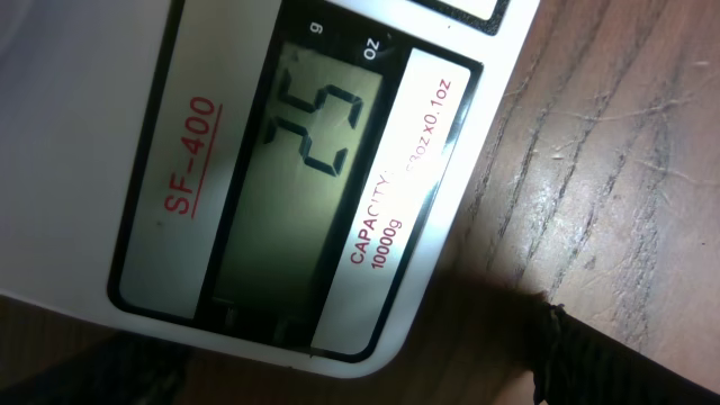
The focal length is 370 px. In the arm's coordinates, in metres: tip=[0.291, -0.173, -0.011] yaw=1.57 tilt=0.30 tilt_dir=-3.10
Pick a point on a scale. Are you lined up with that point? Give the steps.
Scale: pixel (243, 138)
Spot straight below the gripper: (358, 332)
Offset right in the image ≈ -0.022 m
Offset up in the image ≈ 0.049 m
Image right, in the arm's axes = (cos(yaw), sin(yaw)) = (cos(1.57), sin(1.57)) = (0.001, 1.000)
Image up, in the arm's axes = (-sin(yaw), cos(yaw)) = (-1.000, 0.001)
Move = offset right × image right + offset up × image up = -0.022 × (0.001, 1.000) + 0.049 × (-1.000, 0.001) = (-0.049, -0.022) m
Goal = tip + move = (0.291, -0.173) + (-0.049, -0.022) = (0.242, -0.195) m
Distance to move = √((-0.049)² + (-0.022)²) = 0.054 m
Lined up (within 0.02 m)? 0.054 ≥ 0.02, so no
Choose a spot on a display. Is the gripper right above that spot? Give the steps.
Display: pixel (323, 90)
Spot straight below the gripper: (358, 332)
Offset right in the image ≈ -0.006 m
Offset up in the image ≈ 0.058 m
Image right, in the arm's axes = (cos(yaw), sin(yaw)) = (cos(1.57), sin(1.57)) = (0.001, 1.000)
Image up, in the arm's axes = (-sin(yaw), cos(yaw)) = (-1.000, 0.001)
Move = offset right × image right + offset up × image up = -0.006 × (0.001, 1.000) + 0.058 × (-1.000, 0.001) = (-0.058, -0.006) m
Goal = tip + move = (0.291, -0.173) + (-0.058, -0.006) = (0.233, -0.179) m
Distance to move = √((-0.058)² + (-0.006)²) = 0.058 m
Lined up (within 0.02 m)? 0.058 ≥ 0.02, so no
